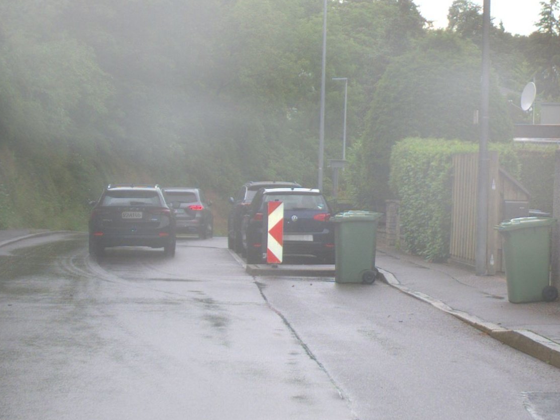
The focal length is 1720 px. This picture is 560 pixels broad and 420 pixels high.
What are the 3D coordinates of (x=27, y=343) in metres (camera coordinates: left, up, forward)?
(2.31, -1.22, 15.79)

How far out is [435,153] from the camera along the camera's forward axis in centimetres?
3171

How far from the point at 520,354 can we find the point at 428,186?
16.5 metres

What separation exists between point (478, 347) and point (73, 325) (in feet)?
14.2

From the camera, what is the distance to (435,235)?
31.4m

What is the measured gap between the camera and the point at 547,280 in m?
21.6

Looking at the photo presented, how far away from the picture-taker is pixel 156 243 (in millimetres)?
28066

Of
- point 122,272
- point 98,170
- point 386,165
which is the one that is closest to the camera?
point 122,272

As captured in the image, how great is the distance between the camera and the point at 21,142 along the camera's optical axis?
205 ft

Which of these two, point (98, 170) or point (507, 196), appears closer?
point (507, 196)

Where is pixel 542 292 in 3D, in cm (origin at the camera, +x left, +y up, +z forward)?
(-329, -102, 2160)

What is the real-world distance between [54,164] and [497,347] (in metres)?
52.5

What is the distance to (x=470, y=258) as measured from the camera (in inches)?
1144

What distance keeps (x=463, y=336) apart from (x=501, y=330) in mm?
616

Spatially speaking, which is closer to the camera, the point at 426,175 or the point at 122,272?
the point at 122,272

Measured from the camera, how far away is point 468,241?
2947 centimetres

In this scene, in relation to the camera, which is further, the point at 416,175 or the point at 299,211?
the point at 416,175

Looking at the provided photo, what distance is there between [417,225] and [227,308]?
9271mm

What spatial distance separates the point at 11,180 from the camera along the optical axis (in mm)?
55790

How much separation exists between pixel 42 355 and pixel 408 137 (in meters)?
23.5

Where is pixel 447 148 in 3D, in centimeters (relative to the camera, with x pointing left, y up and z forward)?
(-301, 111, 3104)

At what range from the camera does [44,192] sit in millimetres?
61150

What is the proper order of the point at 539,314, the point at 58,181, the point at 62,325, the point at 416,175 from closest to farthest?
the point at 62,325, the point at 539,314, the point at 416,175, the point at 58,181
